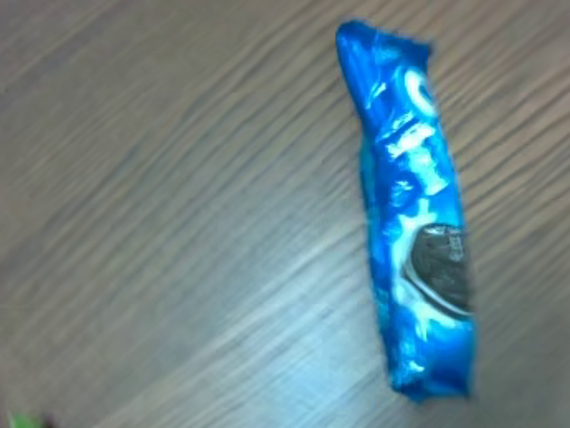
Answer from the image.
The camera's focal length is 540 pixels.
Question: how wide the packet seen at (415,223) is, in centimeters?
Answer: About 4.6 centimeters.

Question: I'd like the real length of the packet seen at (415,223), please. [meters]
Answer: About 0.184 meters.

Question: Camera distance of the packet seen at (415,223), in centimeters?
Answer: About 25.0 centimeters.

